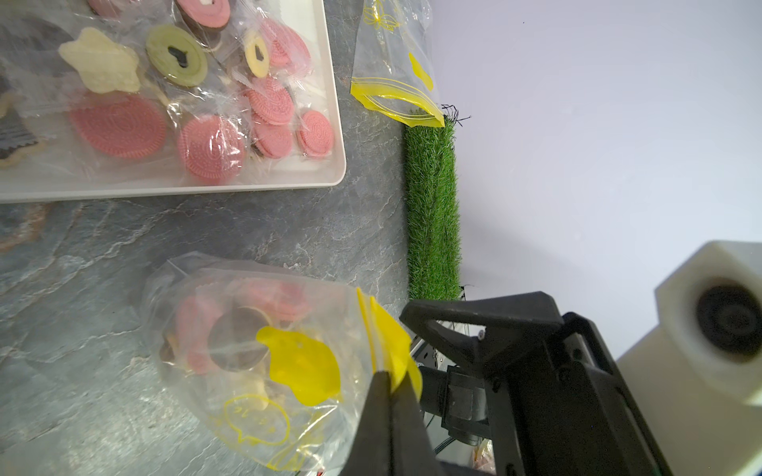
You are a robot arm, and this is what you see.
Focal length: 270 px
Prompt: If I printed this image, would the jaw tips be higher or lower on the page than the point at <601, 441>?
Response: higher

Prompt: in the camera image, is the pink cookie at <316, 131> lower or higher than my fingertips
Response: higher

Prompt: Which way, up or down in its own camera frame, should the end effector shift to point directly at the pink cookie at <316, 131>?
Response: up

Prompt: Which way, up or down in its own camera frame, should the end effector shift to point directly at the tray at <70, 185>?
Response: up

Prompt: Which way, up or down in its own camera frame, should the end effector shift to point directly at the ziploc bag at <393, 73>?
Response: up

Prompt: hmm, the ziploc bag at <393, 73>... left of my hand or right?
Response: right

